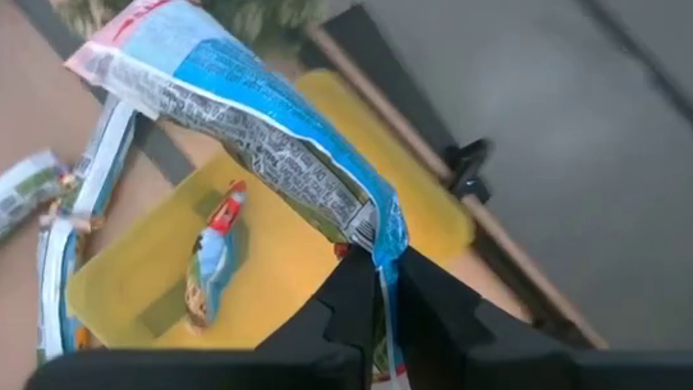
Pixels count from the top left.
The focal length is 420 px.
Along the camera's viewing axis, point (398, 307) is 9.3 centimetres out.
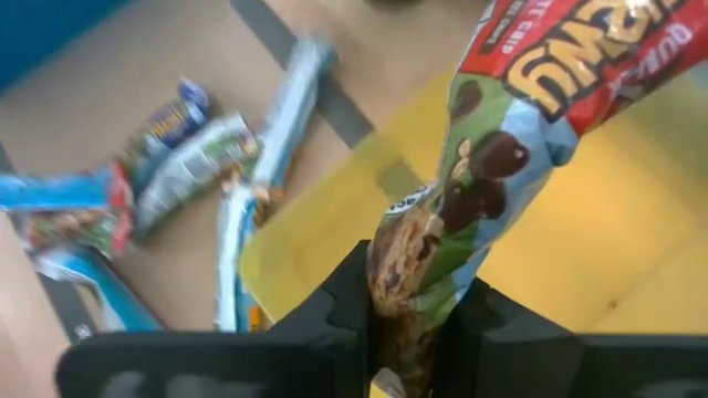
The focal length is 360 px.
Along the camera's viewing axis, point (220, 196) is 29.1 centimetres out.
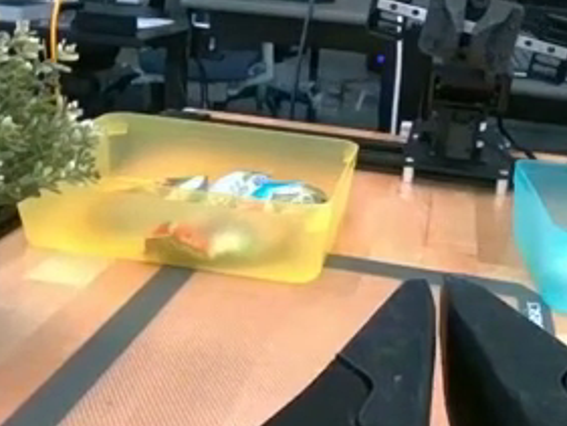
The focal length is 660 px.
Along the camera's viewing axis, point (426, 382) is 6.9 centimetres out.
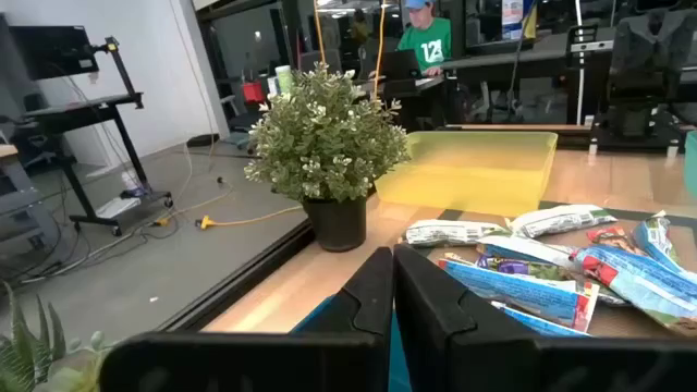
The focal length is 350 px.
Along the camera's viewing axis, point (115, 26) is 340.8 centimetres out.
